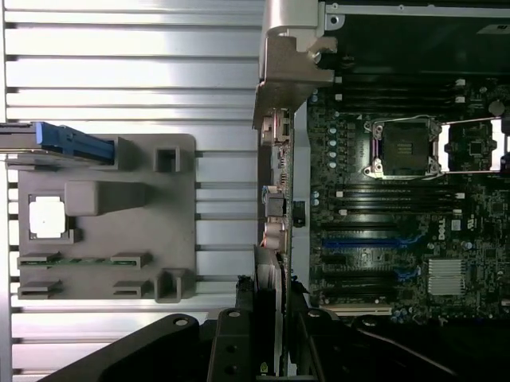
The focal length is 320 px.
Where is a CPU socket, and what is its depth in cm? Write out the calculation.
Position in the image: (404, 143)
Endpoints: (370, 148), (437, 148)
Span in the image = 437 - 370 = 67 px
Physical span ≈ 8.1 cm
Distance = focal length × physical span / span in the image = 320 × 8.1 / 67 = 38.7 cm
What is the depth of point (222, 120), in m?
0.40
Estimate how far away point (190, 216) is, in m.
0.40
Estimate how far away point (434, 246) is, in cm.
38.8
